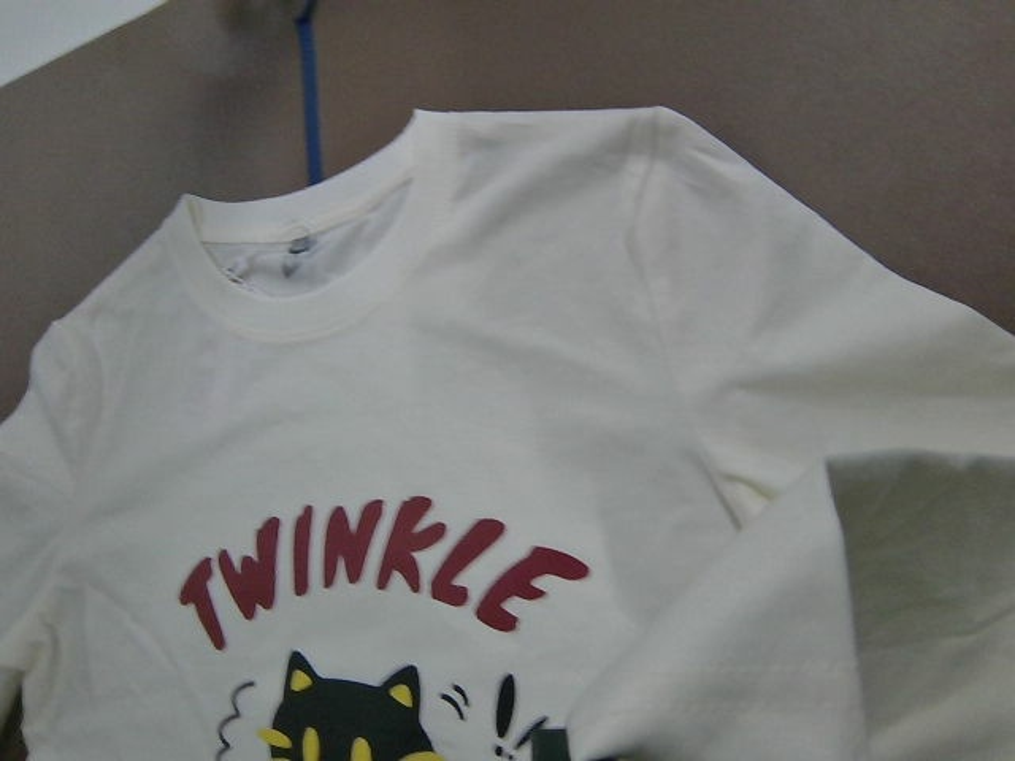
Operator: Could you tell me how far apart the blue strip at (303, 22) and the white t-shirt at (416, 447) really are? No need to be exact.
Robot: 270 millimetres.
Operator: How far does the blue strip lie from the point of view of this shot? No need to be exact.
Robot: 440 millimetres.
